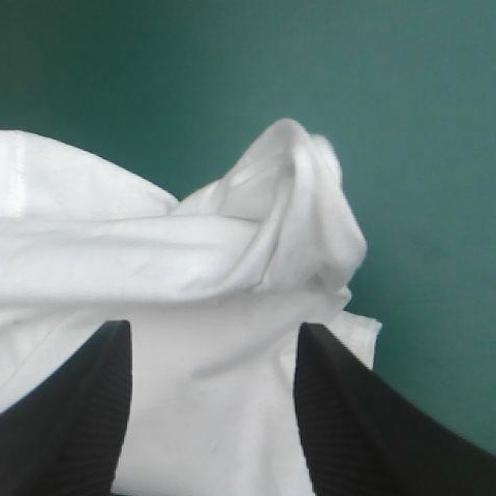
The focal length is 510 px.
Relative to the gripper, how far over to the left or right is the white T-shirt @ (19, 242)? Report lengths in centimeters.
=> Left 8.9 cm.
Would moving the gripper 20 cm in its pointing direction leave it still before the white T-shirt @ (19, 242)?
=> No.
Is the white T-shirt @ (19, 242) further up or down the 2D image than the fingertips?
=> Up.
